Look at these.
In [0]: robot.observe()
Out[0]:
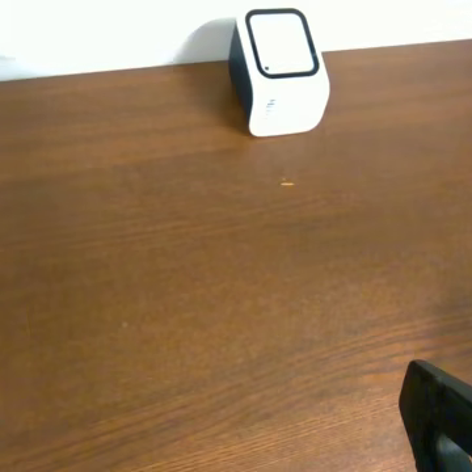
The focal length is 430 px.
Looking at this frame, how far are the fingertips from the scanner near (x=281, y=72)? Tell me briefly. My estimate: 42.5cm.
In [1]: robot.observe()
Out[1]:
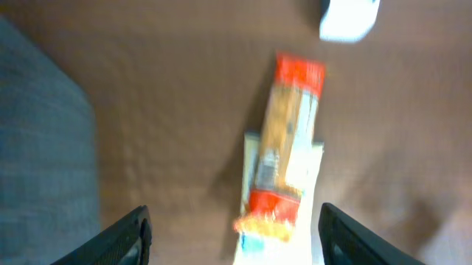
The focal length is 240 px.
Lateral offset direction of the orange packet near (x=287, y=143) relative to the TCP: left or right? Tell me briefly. It's right for the orange packet near (x=287, y=143).
